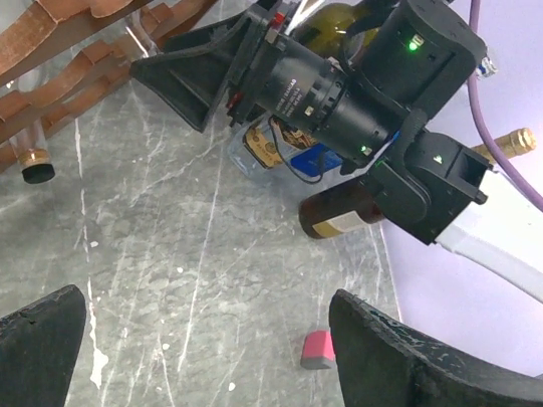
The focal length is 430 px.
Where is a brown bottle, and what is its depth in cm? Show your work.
Pixel: (338, 210)
Opposite edges: (328, 189), (346, 231)
Apparent size = sqrt((346 - 328)^2 + (231 - 189)^2) = 46 px
True size ≈ 6.9 cm
Distance = focal length * true size / apparent size = 430 * 6.9 / 46 = 64.5 cm
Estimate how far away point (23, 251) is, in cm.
42.9
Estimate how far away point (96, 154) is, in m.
0.505
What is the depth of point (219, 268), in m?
0.577
